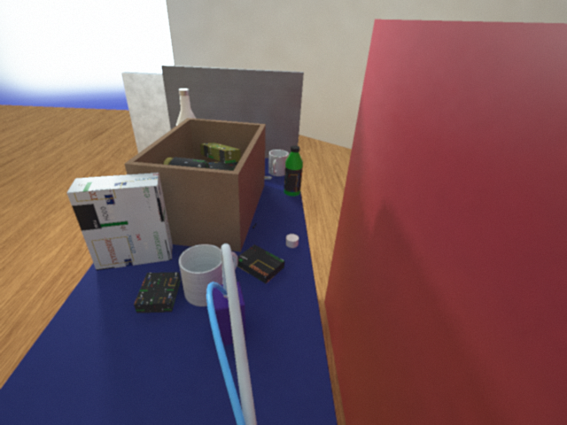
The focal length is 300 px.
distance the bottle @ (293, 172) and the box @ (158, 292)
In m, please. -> 0.557 metres.
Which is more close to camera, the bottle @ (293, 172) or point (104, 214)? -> Point (104, 214).
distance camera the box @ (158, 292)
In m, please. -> 0.623 metres.
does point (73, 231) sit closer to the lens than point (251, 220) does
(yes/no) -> No.
